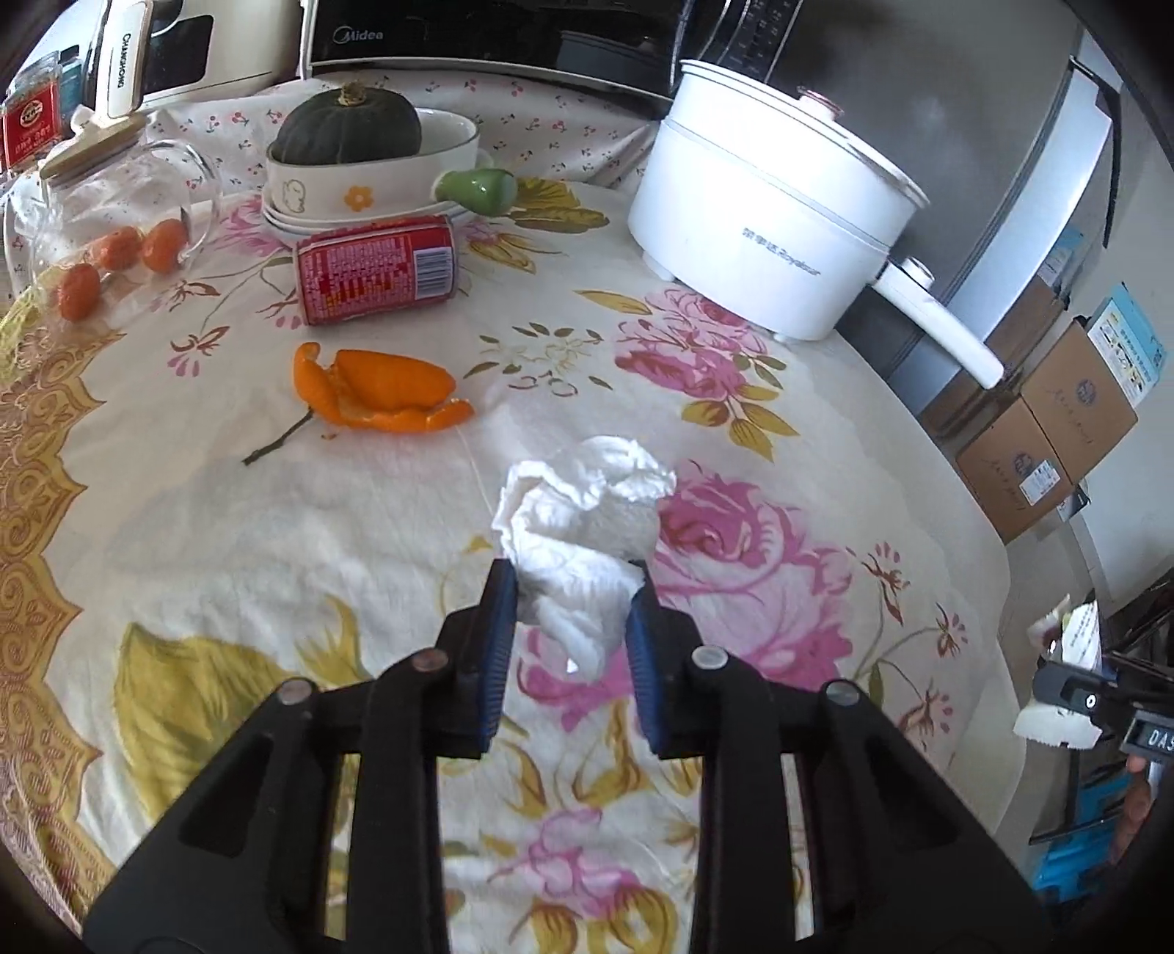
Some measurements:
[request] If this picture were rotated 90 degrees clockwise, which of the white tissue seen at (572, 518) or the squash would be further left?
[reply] the white tissue
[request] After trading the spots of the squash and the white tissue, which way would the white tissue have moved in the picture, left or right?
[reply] left
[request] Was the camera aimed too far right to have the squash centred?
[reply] yes
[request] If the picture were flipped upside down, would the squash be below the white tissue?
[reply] yes
